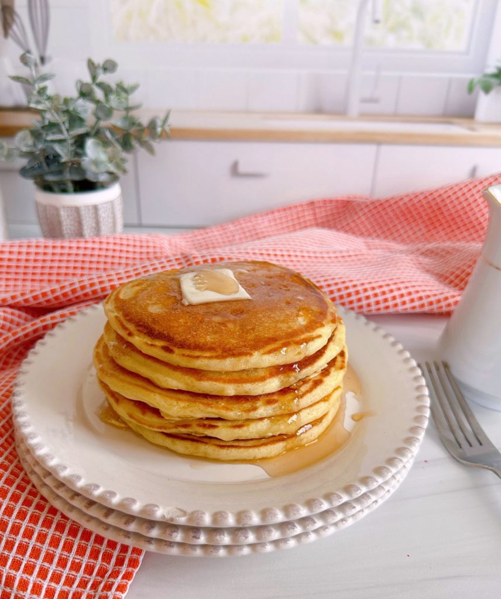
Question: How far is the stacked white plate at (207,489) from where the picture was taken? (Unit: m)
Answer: It's roughly 0.358 meters from the lens.

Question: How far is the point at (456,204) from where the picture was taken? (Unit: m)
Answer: It's roughly 0.703 meters from the lens.

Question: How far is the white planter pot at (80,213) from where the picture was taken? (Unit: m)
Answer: It's roughly 0.679 meters from the lens.

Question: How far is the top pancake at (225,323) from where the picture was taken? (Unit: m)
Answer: It's roughly 0.390 meters from the lens.

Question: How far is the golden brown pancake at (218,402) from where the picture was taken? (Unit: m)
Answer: It's roughly 0.373 meters from the lens.

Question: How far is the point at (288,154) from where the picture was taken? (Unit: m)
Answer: It's roughly 0.885 meters from the lens.

